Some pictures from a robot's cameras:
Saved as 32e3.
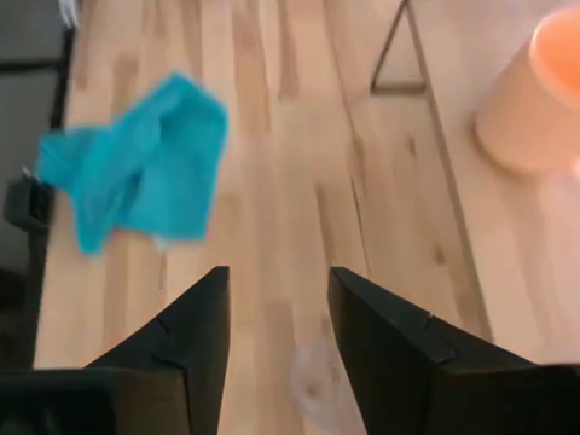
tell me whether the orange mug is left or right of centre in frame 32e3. right
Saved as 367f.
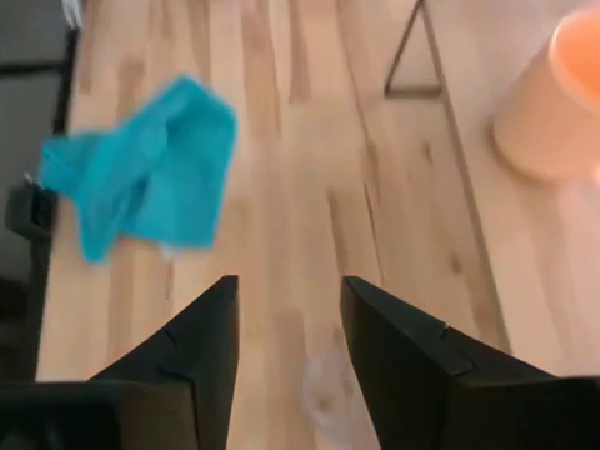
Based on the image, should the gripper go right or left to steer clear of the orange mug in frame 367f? left
